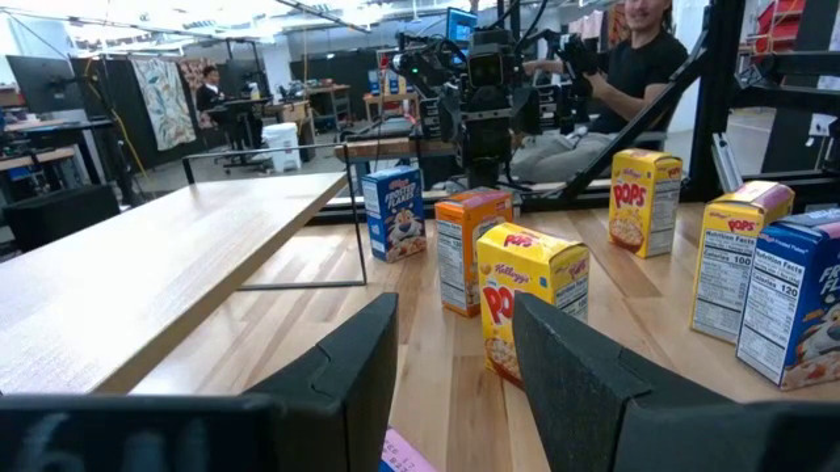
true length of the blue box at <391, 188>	4.9 inches
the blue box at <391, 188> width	3.0 inches
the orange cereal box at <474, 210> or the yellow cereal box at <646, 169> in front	the orange cereal box
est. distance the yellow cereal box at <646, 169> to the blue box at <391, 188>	12.5 inches
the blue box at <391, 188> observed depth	22.6 inches
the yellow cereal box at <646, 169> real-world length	5.2 inches
